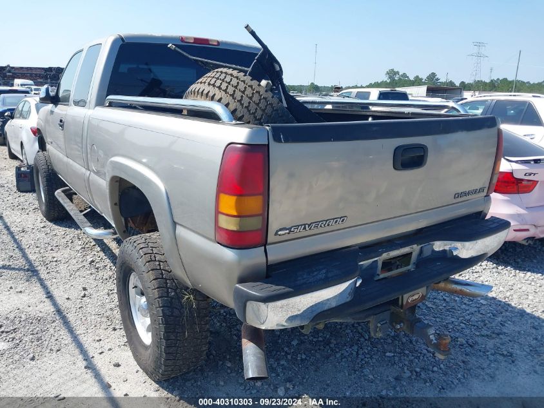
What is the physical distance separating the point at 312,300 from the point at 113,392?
1.53 metres

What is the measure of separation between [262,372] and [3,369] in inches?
76.6

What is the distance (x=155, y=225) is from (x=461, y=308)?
272 cm

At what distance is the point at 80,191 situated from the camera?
4236mm

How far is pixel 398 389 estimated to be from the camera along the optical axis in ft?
9.23

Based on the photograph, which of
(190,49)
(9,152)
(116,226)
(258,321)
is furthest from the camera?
(9,152)

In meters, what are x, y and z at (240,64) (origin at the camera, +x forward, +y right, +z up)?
(4.28, -0.31, 1.37)

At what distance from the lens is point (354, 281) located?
7.05ft

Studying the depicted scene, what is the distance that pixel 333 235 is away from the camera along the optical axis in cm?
227

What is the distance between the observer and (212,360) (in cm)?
300

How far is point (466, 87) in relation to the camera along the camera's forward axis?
68665mm

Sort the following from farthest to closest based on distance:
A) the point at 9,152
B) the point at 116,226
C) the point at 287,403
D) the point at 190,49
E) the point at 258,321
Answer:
the point at 9,152 > the point at 190,49 > the point at 116,226 > the point at 287,403 > the point at 258,321

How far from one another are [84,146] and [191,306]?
1964 mm

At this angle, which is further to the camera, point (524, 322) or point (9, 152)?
point (9, 152)

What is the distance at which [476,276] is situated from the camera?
177 inches

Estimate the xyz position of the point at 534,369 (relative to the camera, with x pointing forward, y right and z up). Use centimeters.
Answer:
(306, 184, -116)

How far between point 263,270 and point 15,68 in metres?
35.9

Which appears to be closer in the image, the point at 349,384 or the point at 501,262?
the point at 349,384

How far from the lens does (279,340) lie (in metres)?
3.28

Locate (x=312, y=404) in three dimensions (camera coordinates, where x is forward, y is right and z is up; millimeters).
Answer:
(2666, 247, -1227)

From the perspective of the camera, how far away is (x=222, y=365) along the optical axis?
2959mm

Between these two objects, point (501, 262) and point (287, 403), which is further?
point (501, 262)

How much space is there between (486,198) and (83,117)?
10.7 ft
